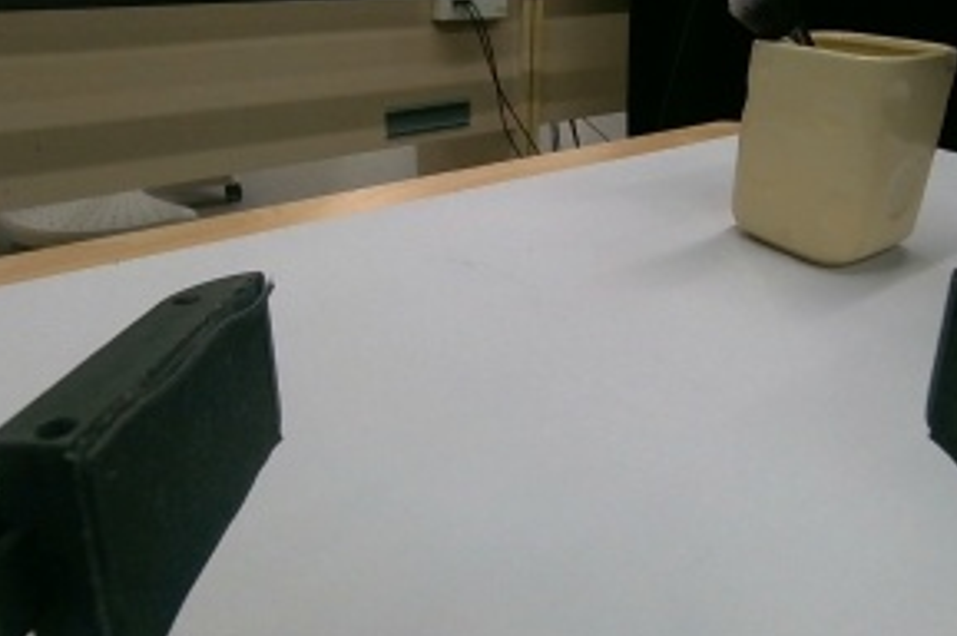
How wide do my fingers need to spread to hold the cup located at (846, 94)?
9.9 cm.
